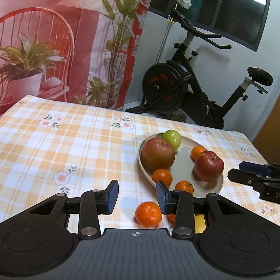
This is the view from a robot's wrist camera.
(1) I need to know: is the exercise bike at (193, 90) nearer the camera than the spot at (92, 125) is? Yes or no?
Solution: No
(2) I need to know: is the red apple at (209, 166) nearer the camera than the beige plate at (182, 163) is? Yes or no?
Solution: Yes
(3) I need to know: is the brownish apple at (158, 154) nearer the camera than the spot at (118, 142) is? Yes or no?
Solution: Yes
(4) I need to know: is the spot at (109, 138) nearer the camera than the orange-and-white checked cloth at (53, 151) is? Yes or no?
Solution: No
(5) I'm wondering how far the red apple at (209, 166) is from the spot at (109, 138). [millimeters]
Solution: Approximately 226 millimeters.
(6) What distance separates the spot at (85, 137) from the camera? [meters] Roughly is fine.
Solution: Roughly 0.35 meters.
